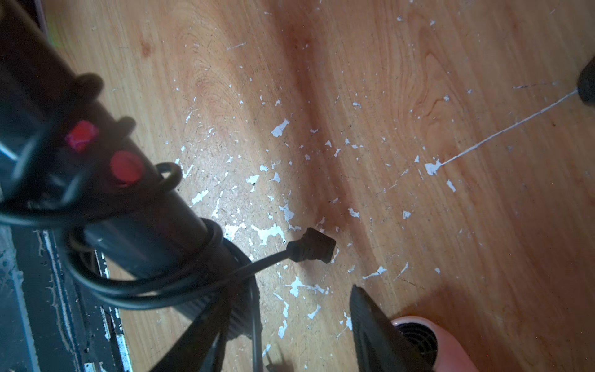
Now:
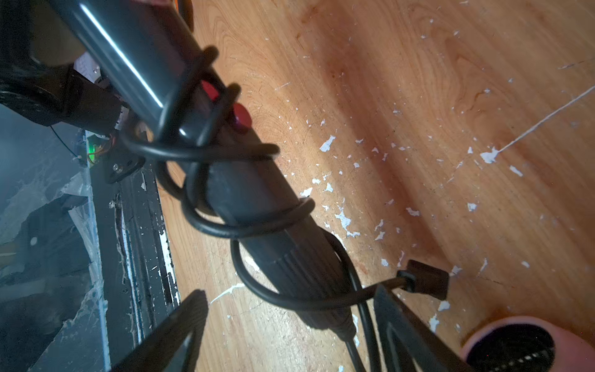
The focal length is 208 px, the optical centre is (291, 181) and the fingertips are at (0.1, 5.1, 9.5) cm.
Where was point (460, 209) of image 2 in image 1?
[395, 215]
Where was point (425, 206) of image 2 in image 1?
[365, 209]
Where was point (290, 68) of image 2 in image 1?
[247, 24]
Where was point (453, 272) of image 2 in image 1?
[378, 271]
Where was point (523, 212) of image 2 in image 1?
[447, 225]
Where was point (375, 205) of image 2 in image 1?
[319, 202]
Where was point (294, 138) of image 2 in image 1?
[245, 115]
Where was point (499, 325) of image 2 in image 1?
[404, 321]
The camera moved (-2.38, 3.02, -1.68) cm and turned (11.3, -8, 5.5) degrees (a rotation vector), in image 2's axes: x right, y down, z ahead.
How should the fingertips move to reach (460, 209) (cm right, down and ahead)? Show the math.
In image 1: (395, 215)
Lens distortion: small
Corrected for the turn = (395, 215) rotated by (-11.3, 8, -5.5) degrees = (447, 251)
Shift in y = 251 − 209 = 42 px
Pixels from centre = 251 − 181 = 70 px
Depth = (focal length × move down − pixels from centre × move ahead) / shift = (208 × 3.02 − 70 × (-1.68)) / 42 = (628.16 − (-117.6)) / 42 = 745.76 / 42 = 17.8 cm
Right of the camera ≈ 14.5 cm
Down from the camera ≈ 2.2 cm
Offset = (right, down, depth) − fingertips = (14.5, 2.2, 17.8) − (0.1, 5.1, 9.5) = (14.4, -2.9, 8.3) cm
Between the fingers? no
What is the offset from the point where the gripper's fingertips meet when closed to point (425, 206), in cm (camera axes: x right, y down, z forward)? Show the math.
In image 1: (365, 209)
Lens distortion: small
Corrected for the turn = (365, 209) rotated by (-11.3, 8, -5.5) degrees = (409, 246)
Shift in y = 246 − 206 = 40 px
Pixels from centre = 246 − 181 = 65 px
Depth = (focal length × move down − pixels from centre × move ahead) / shift = (208 × 3.02 − 65 × (-1.68)) / 40 = (628.16 − (-109.2)) / 40 = 737.36 / 40 = 18.4 cm
Right of the camera = (x − centre x) × depth / focal length = (425 − 291) × 18.4 / 208 = 11.9 cm
Down from the camera = (y − centre y) × depth / focal length = (206 − 181) × 18.4 / 208 = 2.2 cm
Offset = (right, down, depth) − fingertips = (11.9, 2.2, 18.4) − (0.1, 5.1, 9.5) = (11.8, -2.9, 8.9) cm
Between the fingers? no
